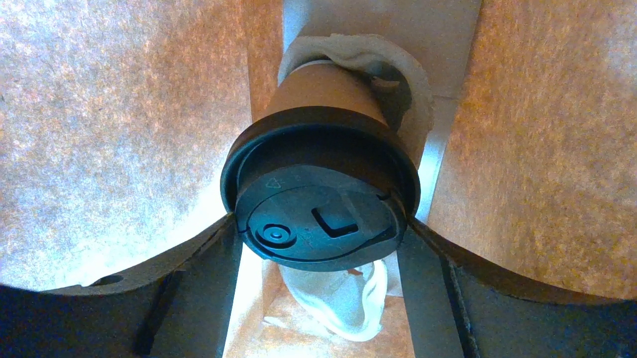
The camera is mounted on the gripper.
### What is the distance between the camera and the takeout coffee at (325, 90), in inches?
Close to 6.1 in.

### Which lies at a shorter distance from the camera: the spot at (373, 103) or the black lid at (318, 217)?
It looks like the black lid at (318, 217) is nearer.

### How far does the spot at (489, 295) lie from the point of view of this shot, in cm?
That's 6.7 cm.

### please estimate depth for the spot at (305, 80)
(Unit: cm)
Roughly 17.4 cm.

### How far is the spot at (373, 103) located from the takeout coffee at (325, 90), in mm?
Roughly 34 mm in a straight line.

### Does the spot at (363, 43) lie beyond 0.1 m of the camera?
Yes.

